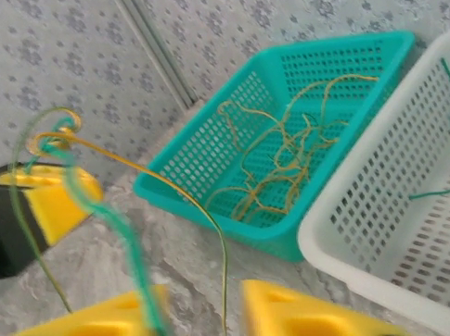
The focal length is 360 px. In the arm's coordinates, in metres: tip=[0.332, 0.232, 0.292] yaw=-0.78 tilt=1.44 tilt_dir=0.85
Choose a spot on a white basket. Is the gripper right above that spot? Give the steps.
White basket: at (406, 254)
Where the gripper would land: below the picture
Offset right in the picture ≈ 0.096 m
Offset up in the picture ≈ 0.185 m
Picture right, in the arm's axes = (cos(yaw), sin(yaw)) = (cos(-0.78), sin(-0.78)) = (0.711, -0.703)
Picture up, in the arm's axes = (-sin(yaw), cos(yaw)) = (0.703, 0.711)
Move = offset right × picture right + offset up × picture up = 0.096 × (0.711, -0.703) + 0.185 × (0.703, 0.711) = (0.198, 0.064) m
New position = tip + move = (0.332, 0.232) + (0.198, 0.064) = (0.530, 0.296) m
Distance to move = √(0.198² + 0.064²) = 0.208 m
Lined up (within 0.02 m)? 0.208 ≥ 0.02, so no
